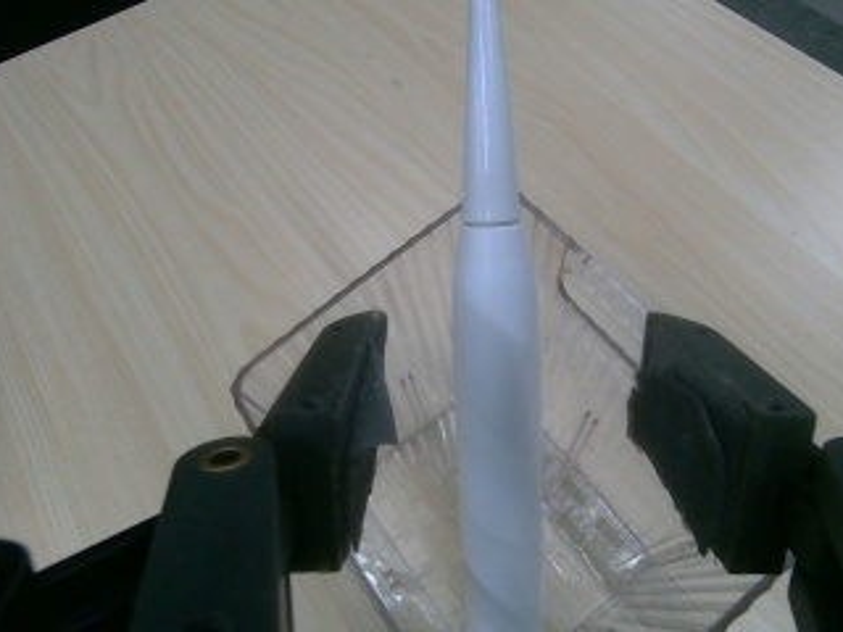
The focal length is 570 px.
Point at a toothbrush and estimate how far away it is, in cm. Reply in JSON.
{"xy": [493, 277], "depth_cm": 14.2}
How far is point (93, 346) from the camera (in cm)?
27.0
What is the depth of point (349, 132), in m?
0.329
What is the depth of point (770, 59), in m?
0.339
